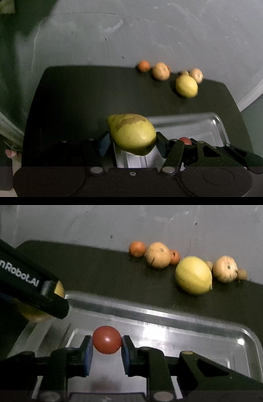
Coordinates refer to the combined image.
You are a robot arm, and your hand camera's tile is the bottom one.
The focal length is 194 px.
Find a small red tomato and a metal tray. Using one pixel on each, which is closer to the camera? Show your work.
Small red tomato: pixel (106, 339), depth ≈ 14.6 cm
Metal tray: pixel (157, 315), depth ≈ 23.6 cm
Comparison: 14.6 < 23.6
Closer to the camera: small red tomato
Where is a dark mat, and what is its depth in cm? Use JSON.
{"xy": [105, 274], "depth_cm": 32.1}
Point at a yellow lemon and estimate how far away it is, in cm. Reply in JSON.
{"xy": [194, 274], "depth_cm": 26.3}
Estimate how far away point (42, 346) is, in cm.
21.5
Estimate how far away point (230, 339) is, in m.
0.223
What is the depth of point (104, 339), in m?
0.146
